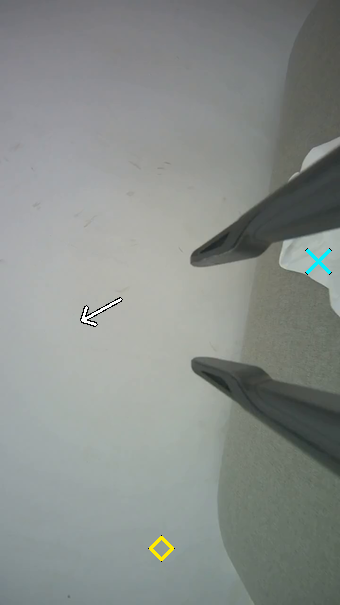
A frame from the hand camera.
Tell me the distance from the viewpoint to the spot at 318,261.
0.277 m
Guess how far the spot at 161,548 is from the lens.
0.489 m
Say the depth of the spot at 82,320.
0.456 m
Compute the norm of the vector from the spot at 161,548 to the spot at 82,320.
0.524 m
